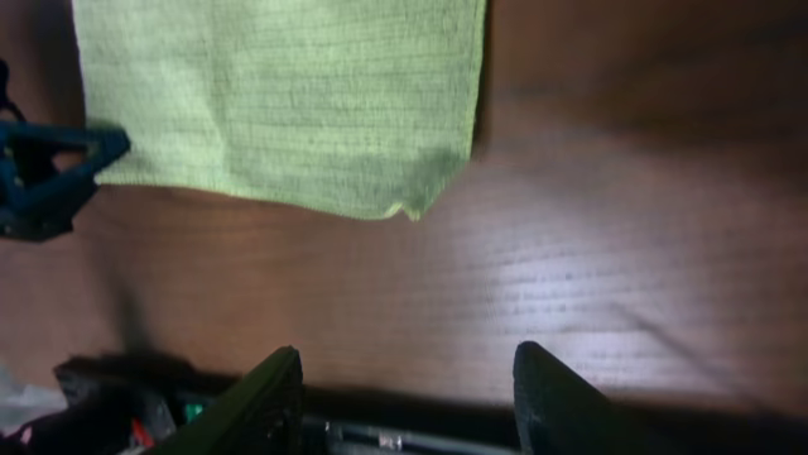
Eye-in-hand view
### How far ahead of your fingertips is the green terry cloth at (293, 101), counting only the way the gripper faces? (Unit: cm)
13.9

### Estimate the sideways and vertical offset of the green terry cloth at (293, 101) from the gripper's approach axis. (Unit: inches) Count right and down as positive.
(-2.1, -1.7)

